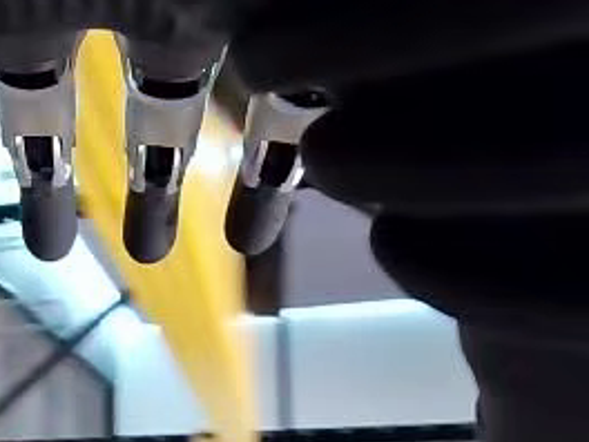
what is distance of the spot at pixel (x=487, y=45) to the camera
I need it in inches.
Its depth is about 2 in.

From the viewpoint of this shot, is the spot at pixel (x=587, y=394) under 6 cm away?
nope

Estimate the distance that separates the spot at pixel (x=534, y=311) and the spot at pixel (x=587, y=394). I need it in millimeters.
Estimated: 19 mm.

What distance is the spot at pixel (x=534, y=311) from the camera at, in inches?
Around 3 in.

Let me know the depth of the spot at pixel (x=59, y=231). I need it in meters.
Depth: 0.19 m.

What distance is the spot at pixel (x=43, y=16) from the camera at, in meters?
It's about 0.08 m away.

